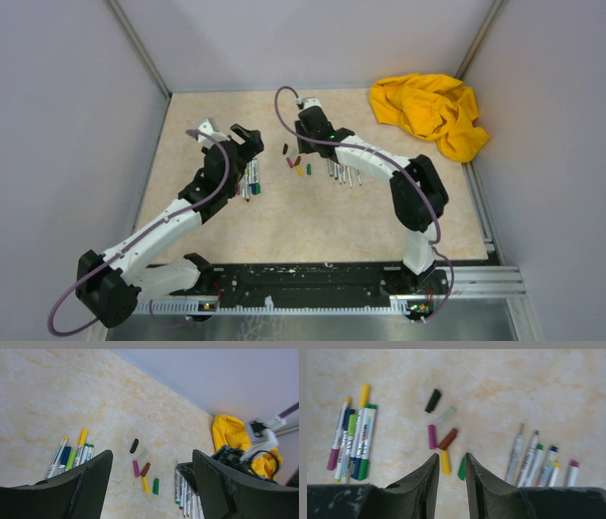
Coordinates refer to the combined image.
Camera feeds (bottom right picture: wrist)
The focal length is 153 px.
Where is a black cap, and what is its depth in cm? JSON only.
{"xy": [432, 400], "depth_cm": 25.5}
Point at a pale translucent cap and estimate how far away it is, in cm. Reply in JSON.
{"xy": [446, 415], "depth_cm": 26.0}
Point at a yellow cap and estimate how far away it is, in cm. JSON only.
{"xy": [445, 462], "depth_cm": 25.5}
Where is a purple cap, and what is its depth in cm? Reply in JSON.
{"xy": [431, 436], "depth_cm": 25.6}
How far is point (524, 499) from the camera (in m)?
0.03
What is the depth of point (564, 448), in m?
0.24
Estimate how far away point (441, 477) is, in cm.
26.5
